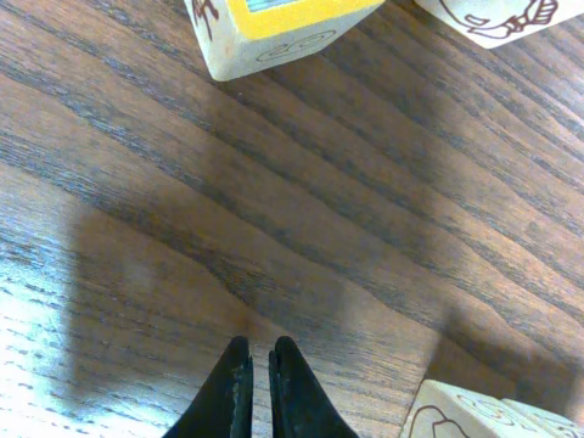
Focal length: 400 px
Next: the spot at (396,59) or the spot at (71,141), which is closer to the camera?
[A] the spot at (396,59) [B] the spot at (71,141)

B

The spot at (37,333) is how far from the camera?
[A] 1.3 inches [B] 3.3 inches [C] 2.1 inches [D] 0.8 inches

B

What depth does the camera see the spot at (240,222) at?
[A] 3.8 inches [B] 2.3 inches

A

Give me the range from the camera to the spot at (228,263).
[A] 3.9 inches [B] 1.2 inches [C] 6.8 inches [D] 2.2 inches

A

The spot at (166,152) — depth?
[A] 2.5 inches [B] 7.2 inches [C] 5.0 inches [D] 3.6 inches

D

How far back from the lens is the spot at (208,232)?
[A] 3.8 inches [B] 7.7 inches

A

